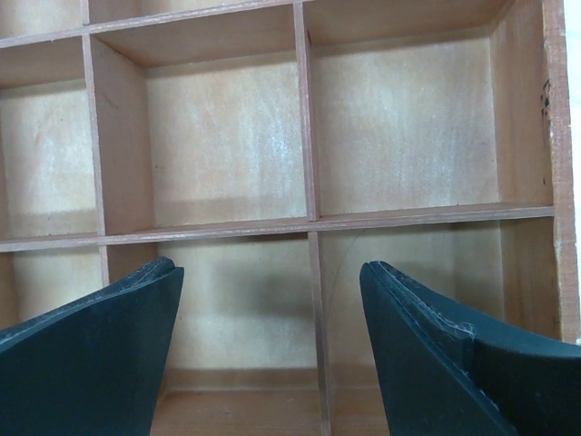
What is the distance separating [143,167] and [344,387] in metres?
0.128

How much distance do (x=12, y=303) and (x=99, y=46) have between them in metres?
0.129

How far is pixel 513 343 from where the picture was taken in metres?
0.069

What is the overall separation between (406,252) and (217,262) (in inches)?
3.23

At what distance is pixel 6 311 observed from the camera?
0.592 feet

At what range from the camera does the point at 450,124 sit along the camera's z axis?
162mm

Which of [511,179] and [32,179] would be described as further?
[32,179]

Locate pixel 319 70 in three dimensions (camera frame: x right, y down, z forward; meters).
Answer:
(0.012, -0.062, 0.165)

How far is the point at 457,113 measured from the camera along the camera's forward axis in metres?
0.162

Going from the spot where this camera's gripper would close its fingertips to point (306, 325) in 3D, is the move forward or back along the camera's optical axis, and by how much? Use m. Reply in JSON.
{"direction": "forward", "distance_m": 0.023}

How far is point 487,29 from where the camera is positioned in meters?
0.157

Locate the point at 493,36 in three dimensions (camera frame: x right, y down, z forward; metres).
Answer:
(0.079, -0.071, 0.155)

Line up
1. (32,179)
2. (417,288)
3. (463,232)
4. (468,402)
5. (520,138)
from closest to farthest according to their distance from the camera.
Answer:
(468,402) < (417,288) < (520,138) < (463,232) < (32,179)

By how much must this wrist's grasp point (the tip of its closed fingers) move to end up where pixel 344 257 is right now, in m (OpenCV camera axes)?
(0.031, -0.001, 0.018)

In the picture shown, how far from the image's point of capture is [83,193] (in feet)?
0.595

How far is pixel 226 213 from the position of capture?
17.3 centimetres

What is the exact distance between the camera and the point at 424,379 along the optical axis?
0.089 metres

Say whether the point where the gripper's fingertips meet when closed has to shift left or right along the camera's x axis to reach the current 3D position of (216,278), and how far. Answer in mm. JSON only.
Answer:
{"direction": "left", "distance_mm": 25}

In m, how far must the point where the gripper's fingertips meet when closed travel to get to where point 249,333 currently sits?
0.044

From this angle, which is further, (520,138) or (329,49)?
(329,49)

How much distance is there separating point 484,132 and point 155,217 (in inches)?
5.68

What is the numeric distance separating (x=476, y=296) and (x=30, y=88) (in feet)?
0.728

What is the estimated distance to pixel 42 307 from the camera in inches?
7.28

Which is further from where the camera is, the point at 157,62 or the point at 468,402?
the point at 157,62

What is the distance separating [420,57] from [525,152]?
0.190 ft

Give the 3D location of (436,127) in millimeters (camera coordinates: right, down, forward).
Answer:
(60, -37, 163)

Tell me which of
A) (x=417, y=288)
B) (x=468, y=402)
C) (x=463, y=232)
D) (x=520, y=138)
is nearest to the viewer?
(x=468, y=402)
